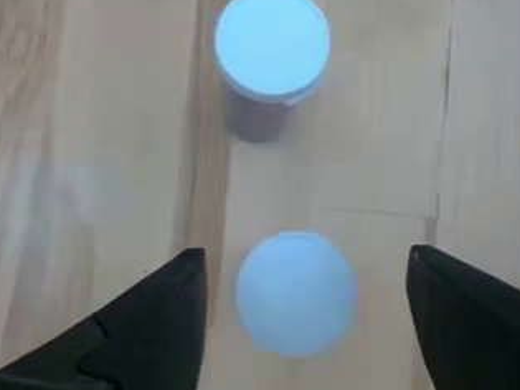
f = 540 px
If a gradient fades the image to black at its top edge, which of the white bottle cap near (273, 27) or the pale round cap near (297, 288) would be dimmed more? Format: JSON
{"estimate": "the white bottle cap"}

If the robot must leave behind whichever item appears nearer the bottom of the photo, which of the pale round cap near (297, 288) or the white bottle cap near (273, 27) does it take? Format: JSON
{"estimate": "the white bottle cap"}

